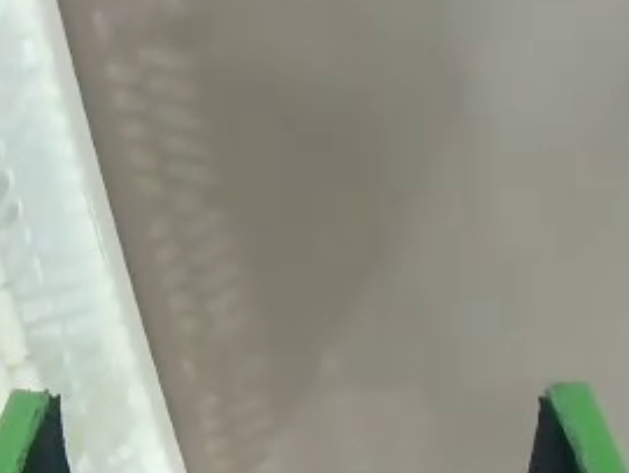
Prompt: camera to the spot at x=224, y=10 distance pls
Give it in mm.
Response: 289 mm

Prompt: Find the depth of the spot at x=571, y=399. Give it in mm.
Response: 125 mm

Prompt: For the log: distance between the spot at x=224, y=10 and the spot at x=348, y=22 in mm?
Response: 44 mm

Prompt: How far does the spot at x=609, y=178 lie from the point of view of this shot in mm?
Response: 291 mm

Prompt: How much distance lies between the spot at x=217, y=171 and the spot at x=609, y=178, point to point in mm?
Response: 144 mm

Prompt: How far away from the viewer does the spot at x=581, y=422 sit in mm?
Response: 120 mm

